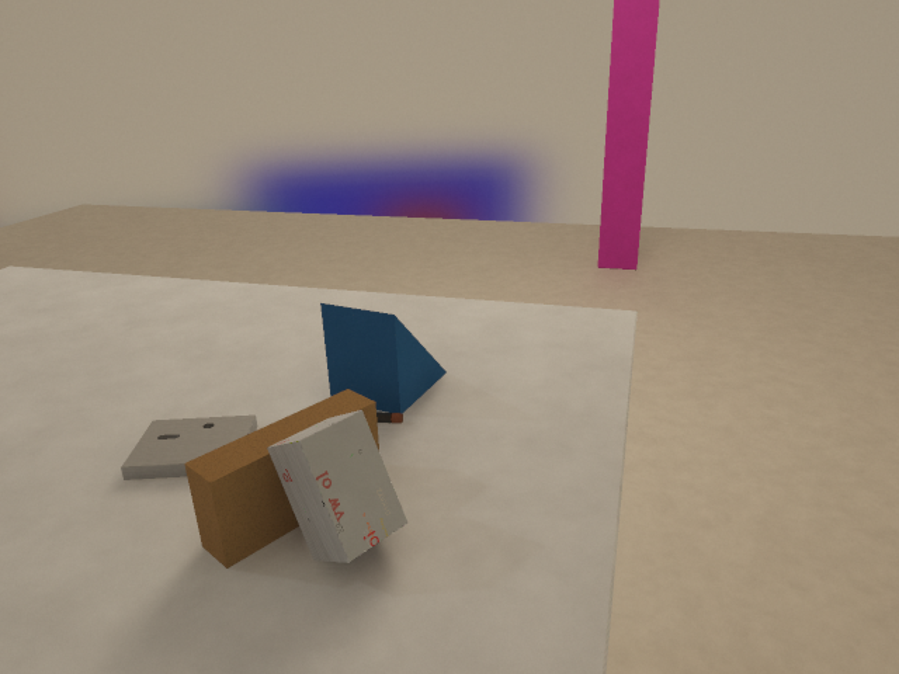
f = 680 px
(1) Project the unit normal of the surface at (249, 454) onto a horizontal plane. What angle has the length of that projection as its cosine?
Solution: Approx. 89 degrees
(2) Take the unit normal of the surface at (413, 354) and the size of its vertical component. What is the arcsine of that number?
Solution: Approx. 0 degrees
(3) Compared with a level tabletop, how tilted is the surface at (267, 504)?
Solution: Approx. 90 degrees
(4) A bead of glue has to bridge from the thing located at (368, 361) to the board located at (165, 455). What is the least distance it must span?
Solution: Approx. 76 millimetres
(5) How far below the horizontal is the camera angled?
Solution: Approx. 23 degrees
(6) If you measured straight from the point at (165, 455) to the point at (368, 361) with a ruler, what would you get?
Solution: Approx. 188 millimetres
